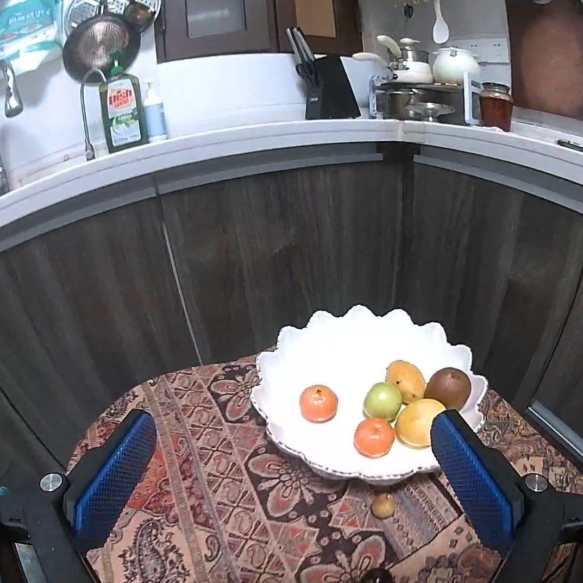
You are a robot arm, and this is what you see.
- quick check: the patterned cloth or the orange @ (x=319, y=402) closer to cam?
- I'd say the patterned cloth.
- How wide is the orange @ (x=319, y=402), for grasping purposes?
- About 46 mm across.
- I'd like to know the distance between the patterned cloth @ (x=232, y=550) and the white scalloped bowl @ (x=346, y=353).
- It's about 308 mm.
